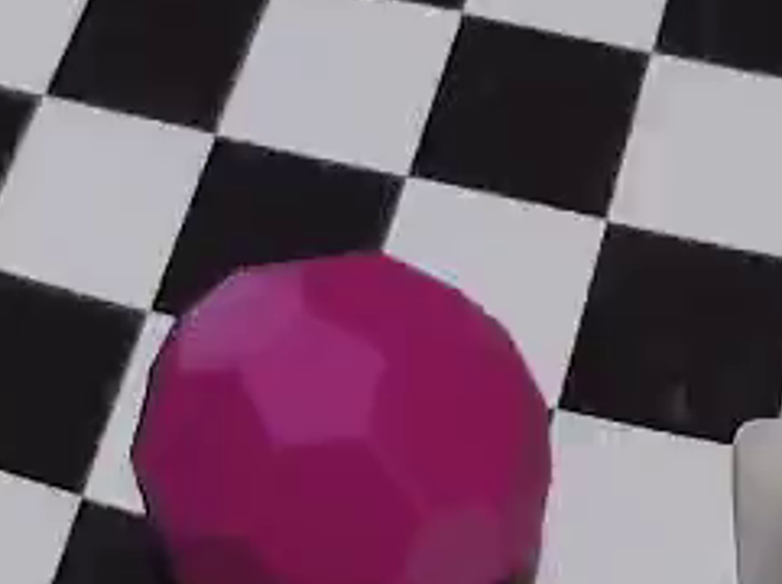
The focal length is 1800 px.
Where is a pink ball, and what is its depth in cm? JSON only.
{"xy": [345, 426], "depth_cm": 12.8}
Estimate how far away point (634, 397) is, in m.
0.165
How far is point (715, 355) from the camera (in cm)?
16.7
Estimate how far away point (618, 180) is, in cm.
17.6
